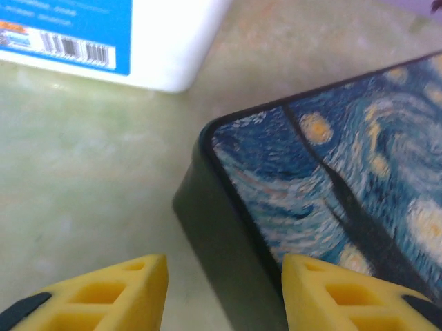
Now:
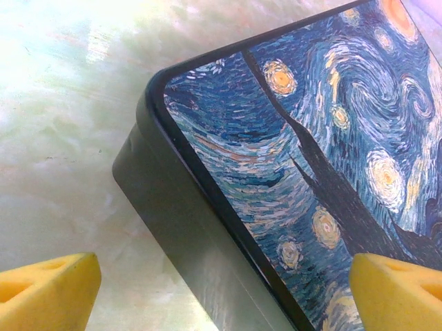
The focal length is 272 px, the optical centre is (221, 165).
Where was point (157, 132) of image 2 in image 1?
moved
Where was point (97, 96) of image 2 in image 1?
[132, 227]
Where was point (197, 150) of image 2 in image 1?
moved
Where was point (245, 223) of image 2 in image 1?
moved
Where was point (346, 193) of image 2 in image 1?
moved
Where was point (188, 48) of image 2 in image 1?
hidden
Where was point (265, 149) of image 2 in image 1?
moved
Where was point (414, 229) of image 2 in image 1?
out of view
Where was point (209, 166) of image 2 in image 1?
moved
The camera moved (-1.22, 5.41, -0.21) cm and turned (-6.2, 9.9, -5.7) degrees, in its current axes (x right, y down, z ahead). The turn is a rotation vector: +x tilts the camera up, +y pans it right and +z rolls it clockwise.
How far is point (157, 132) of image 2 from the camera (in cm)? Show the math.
In image 1: it moved, so can't triangulate
Depth by eye ≈ 8.3 cm
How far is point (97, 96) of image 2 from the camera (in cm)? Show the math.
In image 1: (132, 227)
Lens distortion: small
Corrected for the turn = (132, 227) rotated by (6.2, -9.9, 5.7) degrees = (74, 188)
Parallax in y = 188 - 96 = 92 px
Pixels from centre = 188 - 165 = 23 px
Depth = (focal length * move down - pixels from centre * move ahead) / parallax = (272 * 5.41 - 23 * (-0.21)) / 92 = (1471.52 - (-4.83)) / 92 = 1476.35 / 92 = 16.0 cm
